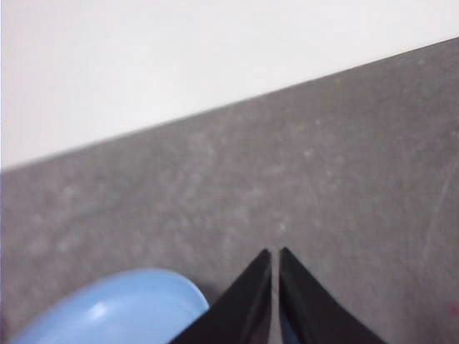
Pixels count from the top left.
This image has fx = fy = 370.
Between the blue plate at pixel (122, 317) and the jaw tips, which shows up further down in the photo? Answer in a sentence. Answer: The blue plate at pixel (122, 317) is further down in the photo.
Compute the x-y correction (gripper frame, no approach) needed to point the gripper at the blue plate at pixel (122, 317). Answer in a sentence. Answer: Shift 13.2 cm left and 16.6 cm down.
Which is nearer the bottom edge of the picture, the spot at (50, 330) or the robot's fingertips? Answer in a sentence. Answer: The spot at (50, 330) is nearer the bottom of the picture than the robot's fingertips.
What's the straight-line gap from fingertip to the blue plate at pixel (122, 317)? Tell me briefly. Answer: Around 26.3 cm to the blue plate.
